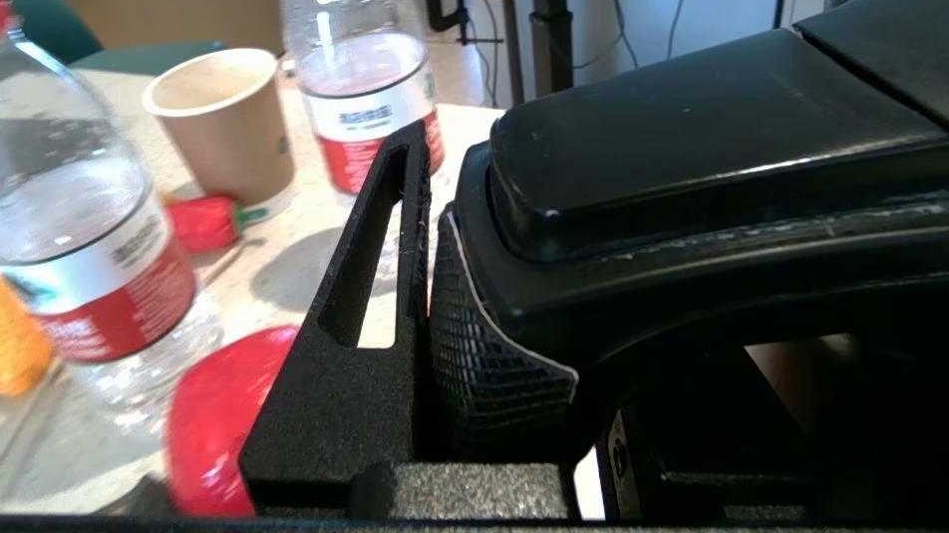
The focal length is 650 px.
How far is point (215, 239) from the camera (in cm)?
38.8
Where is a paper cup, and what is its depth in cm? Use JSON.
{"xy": [183, 98], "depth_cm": 40.4}
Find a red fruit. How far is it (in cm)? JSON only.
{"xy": [223, 387], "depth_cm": 23.2}
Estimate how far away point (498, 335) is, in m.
0.067
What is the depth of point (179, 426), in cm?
22.9
